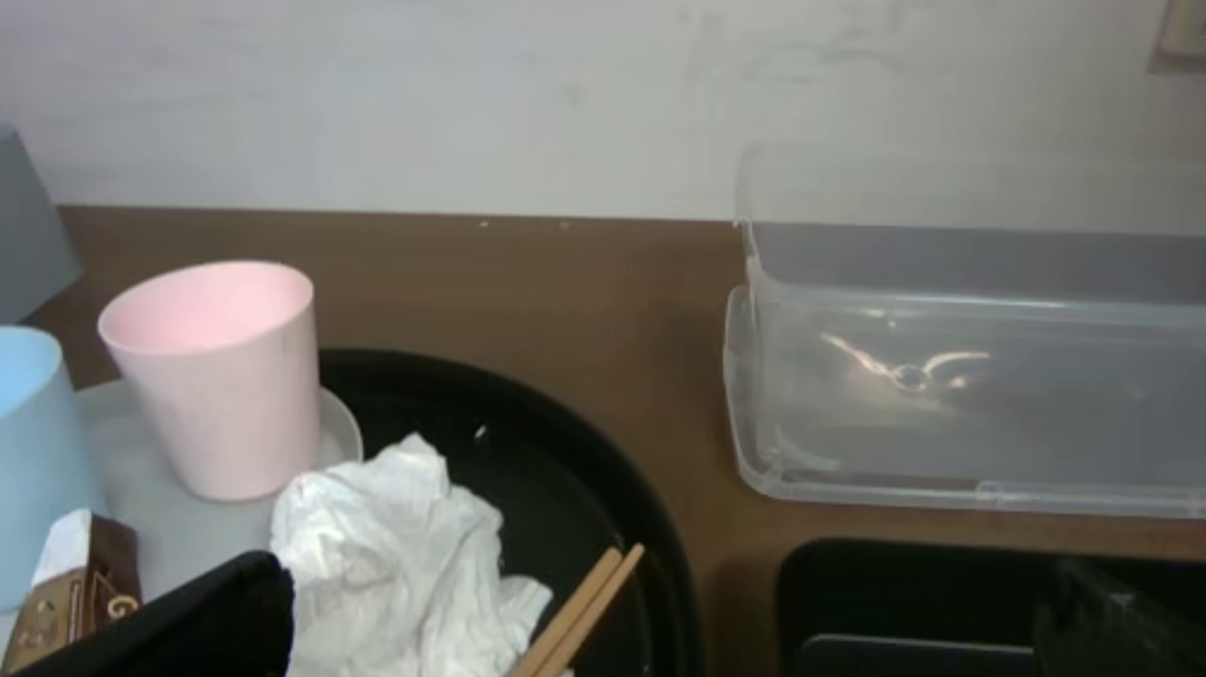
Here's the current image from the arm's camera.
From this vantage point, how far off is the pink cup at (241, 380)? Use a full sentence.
The estimated depth of the pink cup at (241, 380) from the camera is 295 millimetres.
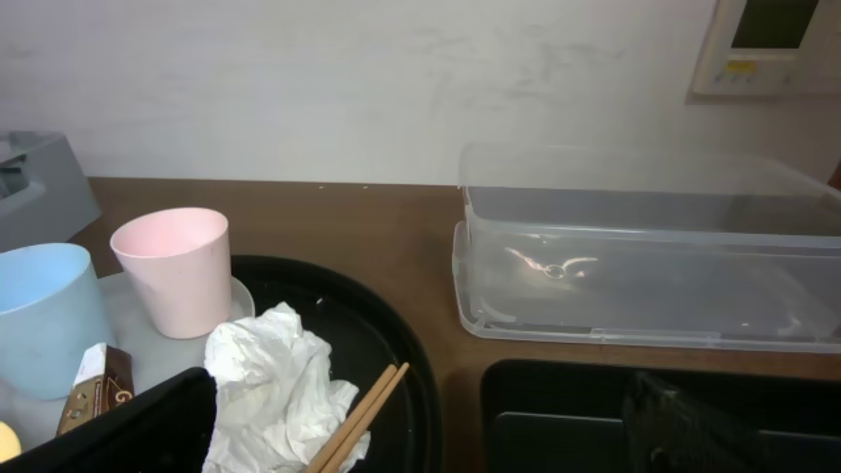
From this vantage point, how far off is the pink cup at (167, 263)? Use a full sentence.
The estimated depth of the pink cup at (167, 263) from the camera is 284 millimetres.
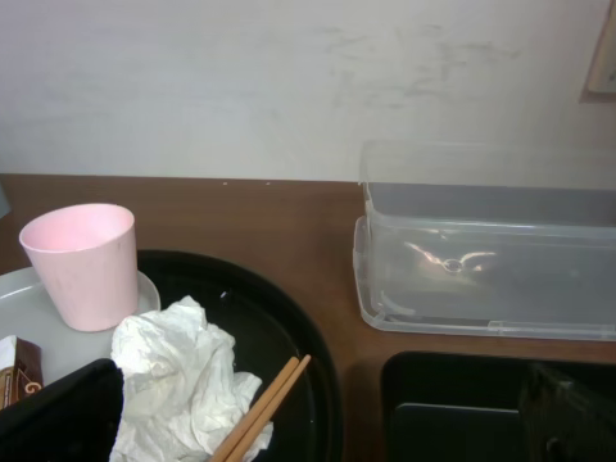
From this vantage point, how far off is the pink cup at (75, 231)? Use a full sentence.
The estimated depth of the pink cup at (75, 231) from the camera is 338 millimetres.
